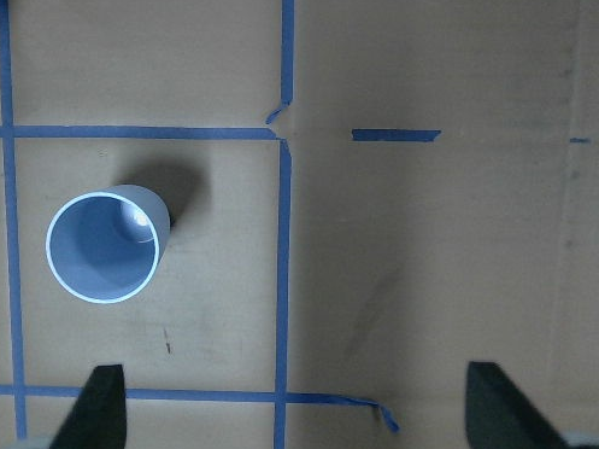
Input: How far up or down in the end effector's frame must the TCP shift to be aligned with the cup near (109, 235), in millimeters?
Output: You'd move 34 millimeters down.
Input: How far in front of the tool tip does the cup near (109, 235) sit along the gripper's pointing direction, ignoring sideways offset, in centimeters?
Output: 31.9 centimeters in the pointing direction.
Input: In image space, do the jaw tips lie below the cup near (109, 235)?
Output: Yes.
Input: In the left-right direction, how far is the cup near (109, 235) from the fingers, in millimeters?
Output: It's 138 millimeters to the left.
